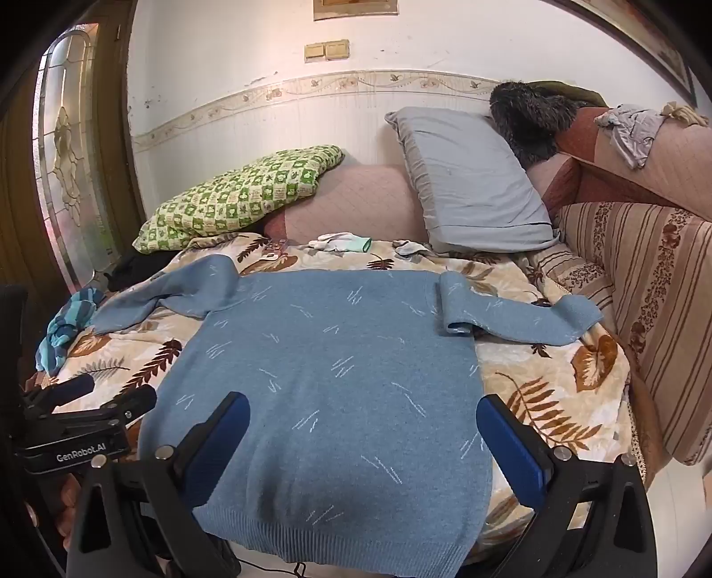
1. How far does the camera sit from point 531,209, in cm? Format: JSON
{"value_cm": 59.6}
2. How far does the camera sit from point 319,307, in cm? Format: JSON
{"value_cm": 51.3}
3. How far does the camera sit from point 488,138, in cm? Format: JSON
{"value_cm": 67.5}
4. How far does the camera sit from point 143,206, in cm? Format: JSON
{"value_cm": 103.0}
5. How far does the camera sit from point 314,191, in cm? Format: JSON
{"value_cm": 73.2}
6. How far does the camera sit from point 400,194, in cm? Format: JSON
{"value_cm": 73.6}
